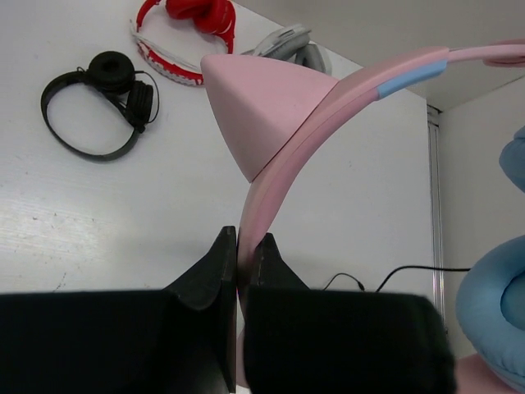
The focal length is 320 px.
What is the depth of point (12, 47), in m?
0.490
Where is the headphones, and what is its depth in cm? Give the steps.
Pixel: (110, 73)
Opposite edges: (62, 75), (138, 135)
Apparent size = √((138 − 62)² + (135 − 75)²) = 97 px
Real size ≈ 14.3 cm
Depth = focal length × real size / apparent size = 320 × 14.3 / 97 = 47.2 cm
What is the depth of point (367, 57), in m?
0.830
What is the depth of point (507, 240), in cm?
78.0
